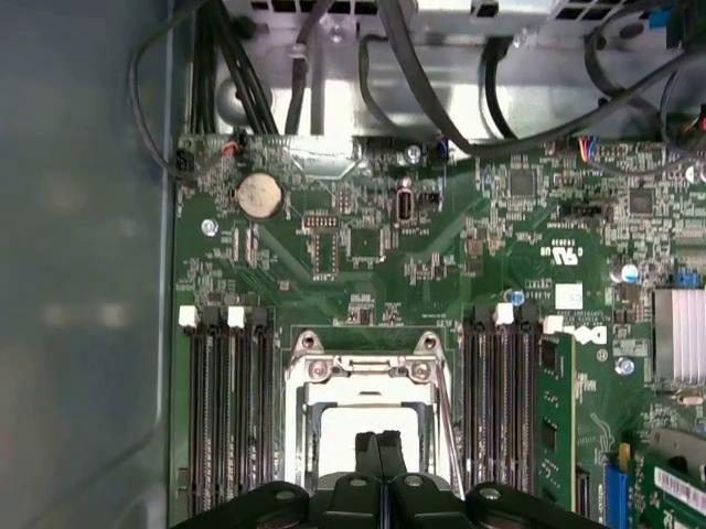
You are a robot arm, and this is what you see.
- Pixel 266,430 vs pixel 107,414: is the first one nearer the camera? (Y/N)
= N
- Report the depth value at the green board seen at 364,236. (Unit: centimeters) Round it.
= 21
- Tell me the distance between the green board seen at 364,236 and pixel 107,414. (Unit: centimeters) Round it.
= 13
